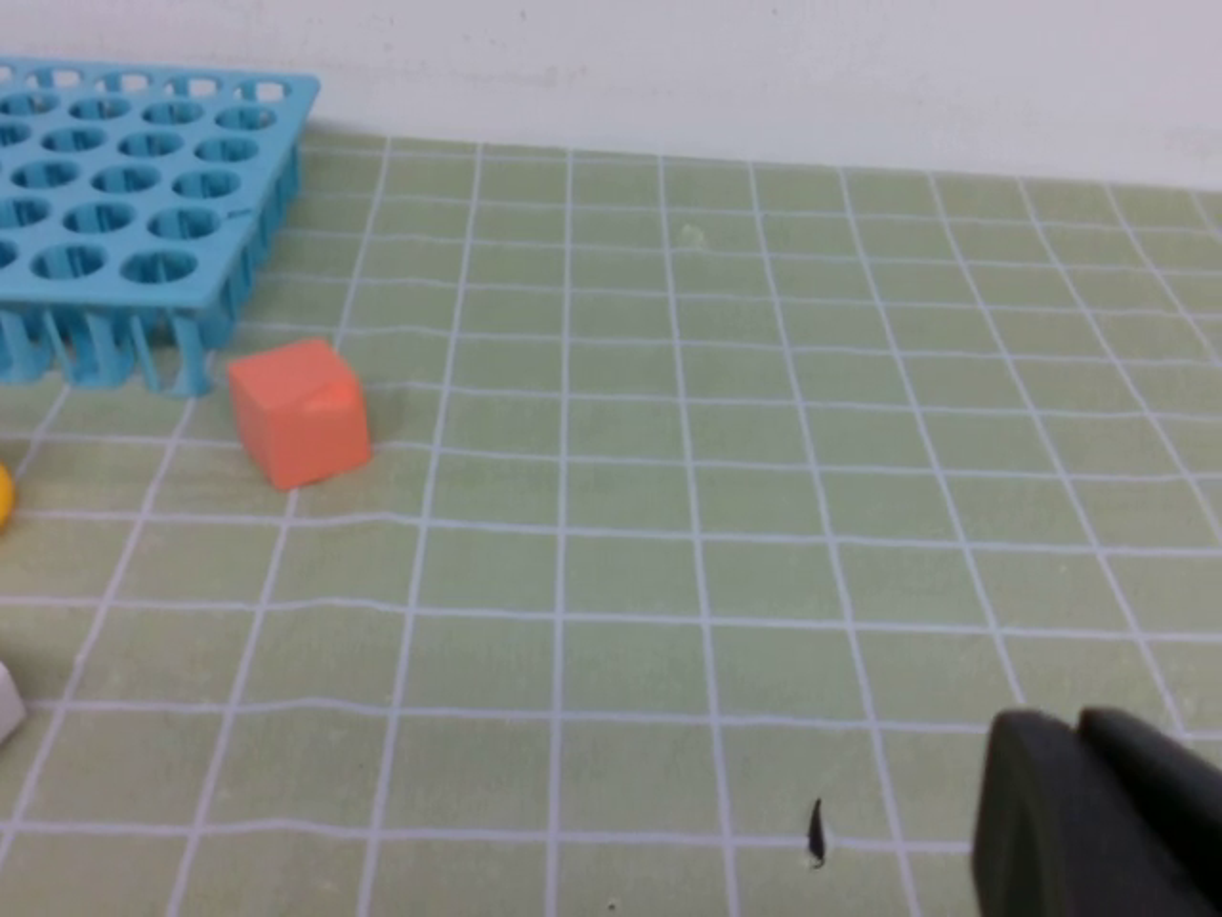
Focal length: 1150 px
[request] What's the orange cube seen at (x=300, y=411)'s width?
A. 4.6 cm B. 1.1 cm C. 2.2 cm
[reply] A
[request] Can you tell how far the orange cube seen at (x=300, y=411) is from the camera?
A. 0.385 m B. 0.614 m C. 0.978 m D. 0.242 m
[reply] A
